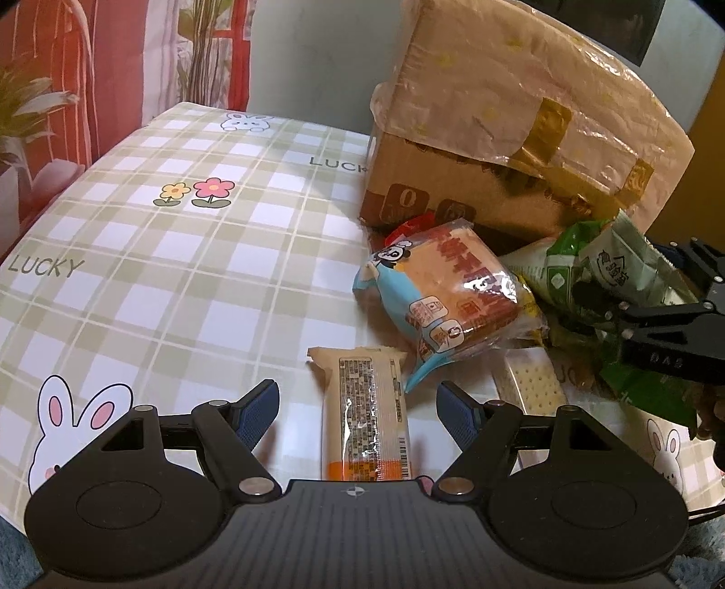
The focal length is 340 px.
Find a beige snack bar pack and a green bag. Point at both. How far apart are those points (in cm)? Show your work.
Beige snack bar pack: at (363, 399), depth ≈ 16.5 cm
Green bag: at (607, 267), depth ≈ 17.0 cm
Gap across the image ≈ 17.1 cm
Depth gap = 17.0 - 16.5 = 0.5 cm
Total distance = sqrt(gap across the image^2 + depth gap^2) = sqrt(17.1^2 + 0.5^2) = 17.1 cm
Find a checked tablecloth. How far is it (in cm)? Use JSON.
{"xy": [181, 272], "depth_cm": 22.4}
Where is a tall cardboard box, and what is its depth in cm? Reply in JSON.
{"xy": [499, 136], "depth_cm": 21.7}
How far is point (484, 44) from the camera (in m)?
0.166
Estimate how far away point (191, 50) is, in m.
0.420
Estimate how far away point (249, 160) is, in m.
0.342
